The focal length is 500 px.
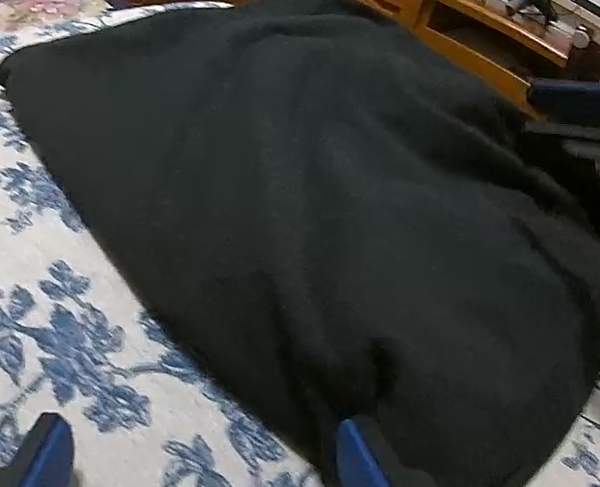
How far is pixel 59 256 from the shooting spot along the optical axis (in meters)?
0.173

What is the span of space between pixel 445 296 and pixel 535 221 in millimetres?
91

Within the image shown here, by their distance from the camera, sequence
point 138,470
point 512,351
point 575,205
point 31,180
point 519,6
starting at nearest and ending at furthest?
point 138,470
point 512,351
point 31,180
point 575,205
point 519,6

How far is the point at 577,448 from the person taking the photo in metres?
0.164

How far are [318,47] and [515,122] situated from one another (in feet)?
0.402

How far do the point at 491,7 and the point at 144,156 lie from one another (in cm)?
124.2

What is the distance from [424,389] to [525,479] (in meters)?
0.056

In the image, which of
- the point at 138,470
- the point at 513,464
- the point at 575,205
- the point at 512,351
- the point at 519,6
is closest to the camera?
the point at 138,470

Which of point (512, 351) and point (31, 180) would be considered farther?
point (31, 180)

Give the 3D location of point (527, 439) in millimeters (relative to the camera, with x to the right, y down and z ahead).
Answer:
(84, 66, 152)

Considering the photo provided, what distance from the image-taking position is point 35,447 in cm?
8.6

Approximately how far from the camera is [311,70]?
0.267m

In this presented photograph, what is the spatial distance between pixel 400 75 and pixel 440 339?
16.1 centimetres

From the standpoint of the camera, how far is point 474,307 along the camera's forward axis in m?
0.180

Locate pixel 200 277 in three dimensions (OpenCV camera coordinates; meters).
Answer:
(-0.035, 0.012, 0.172)

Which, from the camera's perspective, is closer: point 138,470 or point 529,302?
point 138,470

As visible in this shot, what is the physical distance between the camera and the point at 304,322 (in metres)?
0.155

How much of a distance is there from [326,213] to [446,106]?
4.47 inches

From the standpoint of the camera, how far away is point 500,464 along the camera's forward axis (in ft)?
0.469

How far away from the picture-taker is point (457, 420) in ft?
0.468

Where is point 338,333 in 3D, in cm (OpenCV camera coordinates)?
(1.3, 2.8, 15.4)

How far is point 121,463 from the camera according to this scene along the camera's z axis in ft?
0.404

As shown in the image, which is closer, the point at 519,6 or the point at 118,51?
the point at 118,51
